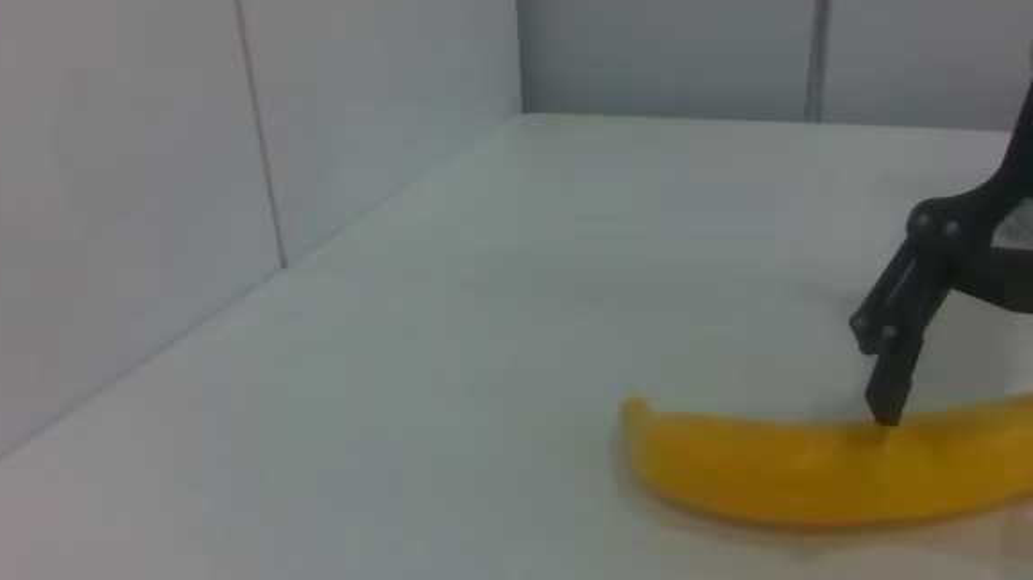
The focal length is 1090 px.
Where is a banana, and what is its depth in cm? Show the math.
Pixel: (958, 462)
Endpoints: (827, 425), (827, 530)
Size in the image = 530 - 425 = 105 px
Actual size: about 4.0 cm
Distance from the camera = focal length * actual size / size in the image = 1090 * 4.0 / 105 = 41.5 cm
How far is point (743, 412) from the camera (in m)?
0.490
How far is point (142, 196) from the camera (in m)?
0.576
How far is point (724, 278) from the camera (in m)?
0.607
